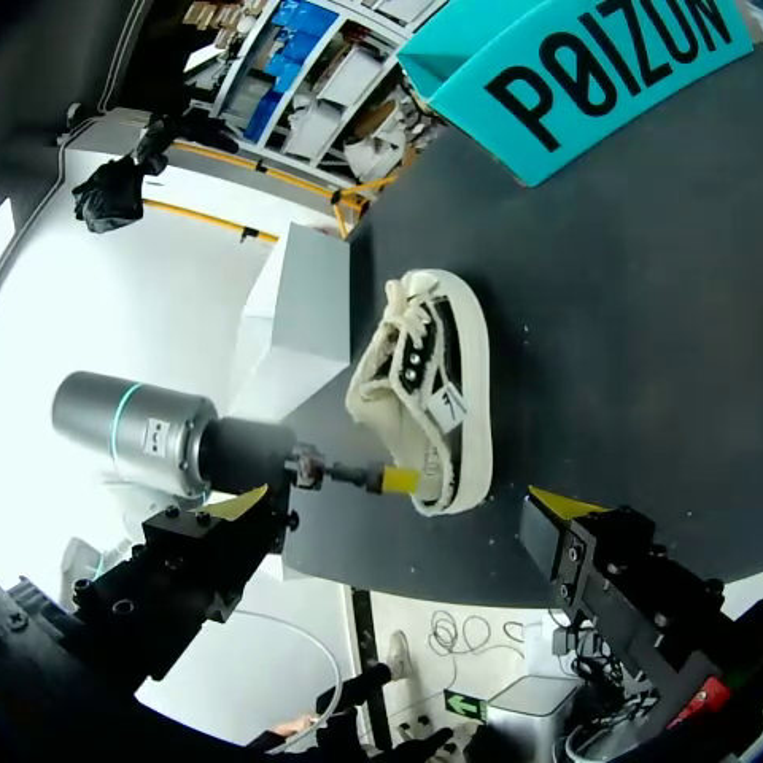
Question: Where should a robot be, right or left of the teal shoebox, to pull it away from the side edge of the picture it's nearest?
Answer: left

Question: Would a gripper nudging the teal shoebox straight to the image's vertical midline push it left or right?
Answer: left

